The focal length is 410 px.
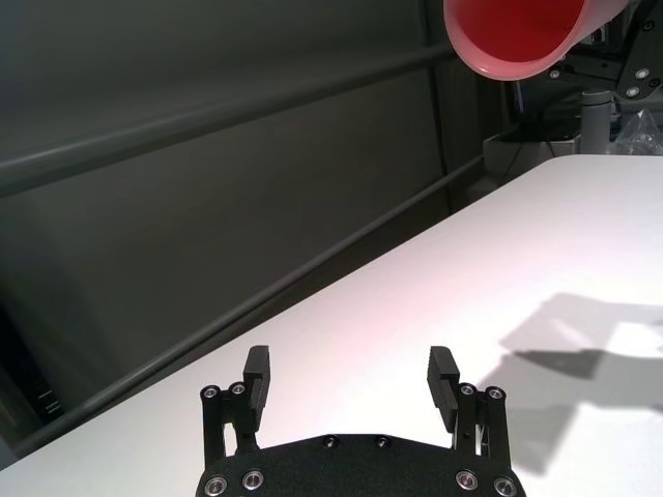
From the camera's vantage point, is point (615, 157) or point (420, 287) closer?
point (420, 287)

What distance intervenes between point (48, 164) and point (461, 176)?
3.737 feet

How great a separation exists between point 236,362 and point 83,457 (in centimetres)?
15.2

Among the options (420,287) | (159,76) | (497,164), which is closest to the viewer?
(420,287)

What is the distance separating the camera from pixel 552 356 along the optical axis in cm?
33.4

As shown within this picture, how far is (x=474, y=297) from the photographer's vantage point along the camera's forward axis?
435 mm

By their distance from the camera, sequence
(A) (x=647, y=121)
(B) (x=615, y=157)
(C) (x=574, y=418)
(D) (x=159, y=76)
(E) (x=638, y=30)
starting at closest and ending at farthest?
(E) (x=638, y=30) → (C) (x=574, y=418) → (B) (x=615, y=157) → (D) (x=159, y=76) → (A) (x=647, y=121)

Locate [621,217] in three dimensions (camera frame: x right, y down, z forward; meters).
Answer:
(0.380, -0.039, 0.521)

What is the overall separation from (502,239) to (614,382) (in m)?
0.266

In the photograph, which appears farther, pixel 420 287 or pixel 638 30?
pixel 420 287

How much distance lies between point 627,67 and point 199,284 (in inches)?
33.60

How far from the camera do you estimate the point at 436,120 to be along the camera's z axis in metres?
1.452

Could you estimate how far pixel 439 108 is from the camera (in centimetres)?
144.7

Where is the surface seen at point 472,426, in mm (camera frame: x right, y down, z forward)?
(47, 58, 131)

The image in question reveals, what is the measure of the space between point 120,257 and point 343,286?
1.658ft

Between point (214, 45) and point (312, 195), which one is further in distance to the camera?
point (312, 195)

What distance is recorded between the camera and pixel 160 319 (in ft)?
2.850

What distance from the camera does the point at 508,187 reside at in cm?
70.3

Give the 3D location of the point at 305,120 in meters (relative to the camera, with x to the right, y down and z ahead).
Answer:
(-0.060, -0.332, 1.059)

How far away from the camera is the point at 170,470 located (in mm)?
316

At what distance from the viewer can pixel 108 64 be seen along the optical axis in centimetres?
73.8

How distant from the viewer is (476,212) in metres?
0.643

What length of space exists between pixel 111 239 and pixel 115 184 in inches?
4.15
